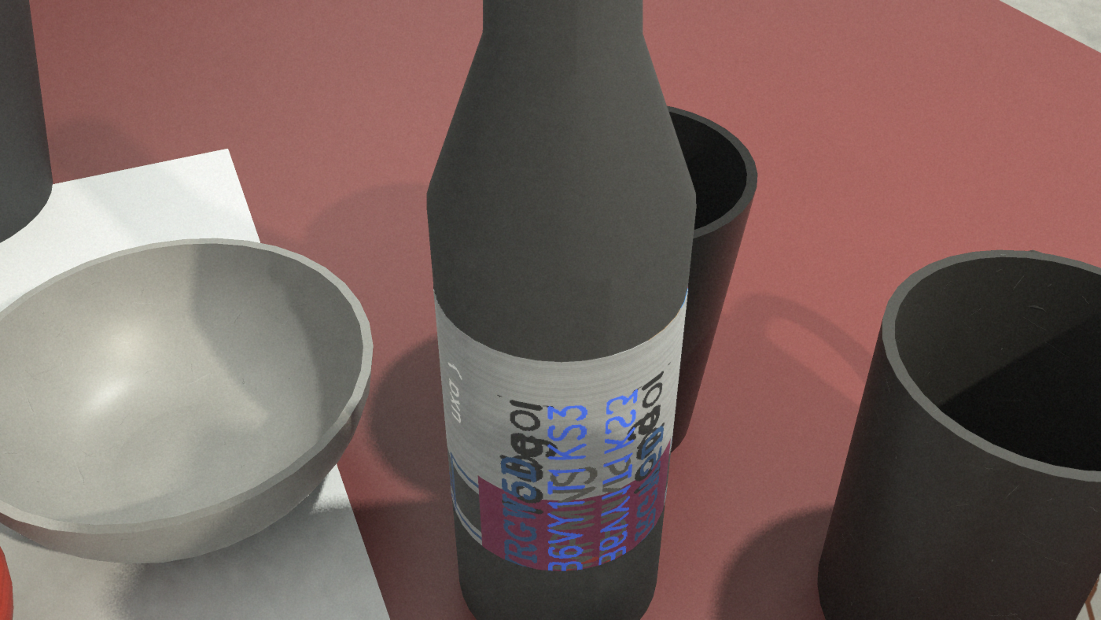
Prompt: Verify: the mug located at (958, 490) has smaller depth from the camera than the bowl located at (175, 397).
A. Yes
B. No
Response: A

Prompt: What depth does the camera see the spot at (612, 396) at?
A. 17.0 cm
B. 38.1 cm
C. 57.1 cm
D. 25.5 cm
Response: D

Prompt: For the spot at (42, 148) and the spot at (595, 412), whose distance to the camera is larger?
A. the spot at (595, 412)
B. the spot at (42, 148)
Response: B

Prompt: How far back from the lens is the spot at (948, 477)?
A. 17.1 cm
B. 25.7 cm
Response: B

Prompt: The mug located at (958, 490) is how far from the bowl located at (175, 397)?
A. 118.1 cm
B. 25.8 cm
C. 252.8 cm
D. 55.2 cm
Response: B

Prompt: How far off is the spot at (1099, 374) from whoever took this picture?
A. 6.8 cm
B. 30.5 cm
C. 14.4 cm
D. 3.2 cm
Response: B

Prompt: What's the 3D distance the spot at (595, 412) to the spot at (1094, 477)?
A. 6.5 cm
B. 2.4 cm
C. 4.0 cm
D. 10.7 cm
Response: D

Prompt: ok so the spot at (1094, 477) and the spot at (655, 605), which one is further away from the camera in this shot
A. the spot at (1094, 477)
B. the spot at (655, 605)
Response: B

